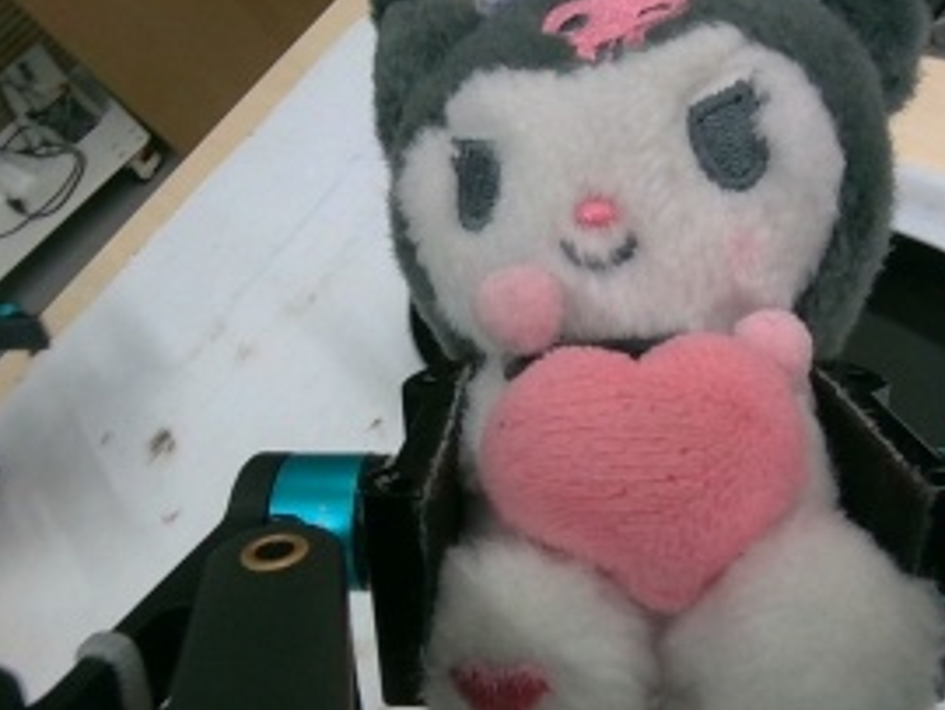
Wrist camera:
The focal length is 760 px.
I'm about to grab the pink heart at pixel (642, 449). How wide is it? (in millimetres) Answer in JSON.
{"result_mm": 28}

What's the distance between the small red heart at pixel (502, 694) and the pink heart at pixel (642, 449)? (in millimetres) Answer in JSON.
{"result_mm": 27}

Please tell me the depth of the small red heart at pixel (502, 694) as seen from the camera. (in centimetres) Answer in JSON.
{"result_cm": 7.3}

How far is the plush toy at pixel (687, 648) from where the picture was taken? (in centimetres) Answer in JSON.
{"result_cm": 7.2}

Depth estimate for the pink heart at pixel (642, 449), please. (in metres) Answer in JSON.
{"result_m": 0.072}

